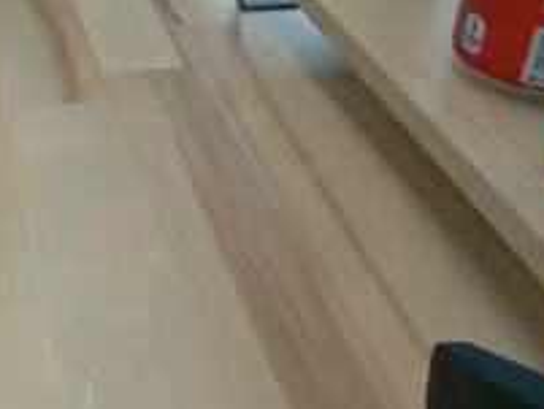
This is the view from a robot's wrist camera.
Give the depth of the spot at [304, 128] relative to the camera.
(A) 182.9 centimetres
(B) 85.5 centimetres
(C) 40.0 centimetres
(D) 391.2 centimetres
(C)
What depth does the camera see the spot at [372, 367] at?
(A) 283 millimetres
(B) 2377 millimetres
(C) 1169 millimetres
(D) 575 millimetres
(A)
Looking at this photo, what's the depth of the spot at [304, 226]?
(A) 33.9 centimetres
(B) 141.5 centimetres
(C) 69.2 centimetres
(A)
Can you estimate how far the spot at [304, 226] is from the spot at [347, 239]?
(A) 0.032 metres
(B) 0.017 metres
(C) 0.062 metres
(B)
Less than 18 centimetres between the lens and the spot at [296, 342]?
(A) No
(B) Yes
(A)
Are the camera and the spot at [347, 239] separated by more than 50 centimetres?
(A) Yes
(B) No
(B)
